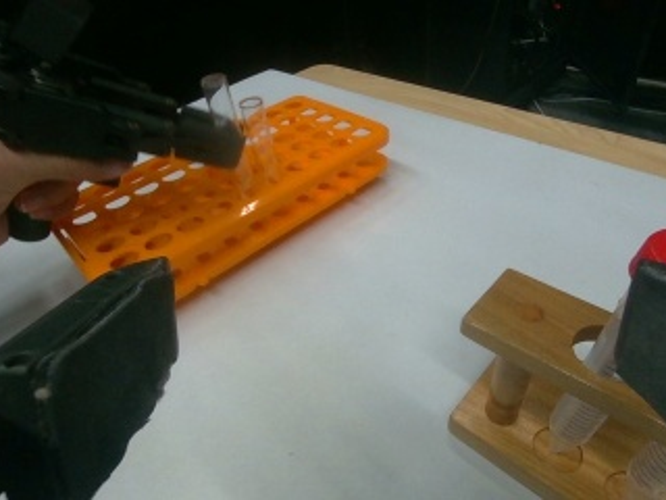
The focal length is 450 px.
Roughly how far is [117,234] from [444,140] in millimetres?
298

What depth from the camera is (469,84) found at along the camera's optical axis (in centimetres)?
150.1

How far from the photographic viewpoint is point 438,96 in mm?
555

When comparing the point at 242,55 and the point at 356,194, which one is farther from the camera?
the point at 242,55

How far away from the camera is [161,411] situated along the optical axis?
0.25 meters

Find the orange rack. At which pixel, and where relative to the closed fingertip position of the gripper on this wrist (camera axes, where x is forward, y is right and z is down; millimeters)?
[325,146], offset (240, -18, -89)

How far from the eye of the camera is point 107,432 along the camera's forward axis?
0.221 feet

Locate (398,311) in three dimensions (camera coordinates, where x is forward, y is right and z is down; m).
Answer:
(0.279, 0.041, 0.038)

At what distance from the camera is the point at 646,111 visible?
1.66 metres

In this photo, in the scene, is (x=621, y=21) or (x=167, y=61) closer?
(x=167, y=61)

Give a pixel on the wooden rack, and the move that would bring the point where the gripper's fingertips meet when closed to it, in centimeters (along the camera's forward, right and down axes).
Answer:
(521,321), offset (4.6, 5.4, 1.7)

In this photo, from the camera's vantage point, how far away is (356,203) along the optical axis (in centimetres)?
37.1

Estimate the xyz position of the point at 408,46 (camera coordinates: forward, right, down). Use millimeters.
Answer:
(1518, 259, -688)

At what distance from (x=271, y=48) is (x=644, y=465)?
58.76 inches

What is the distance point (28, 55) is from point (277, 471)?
0.23 metres

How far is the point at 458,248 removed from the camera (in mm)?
316

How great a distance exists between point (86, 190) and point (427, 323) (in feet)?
0.86

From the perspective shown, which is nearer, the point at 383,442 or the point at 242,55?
the point at 383,442

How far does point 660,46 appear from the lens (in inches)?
65.78
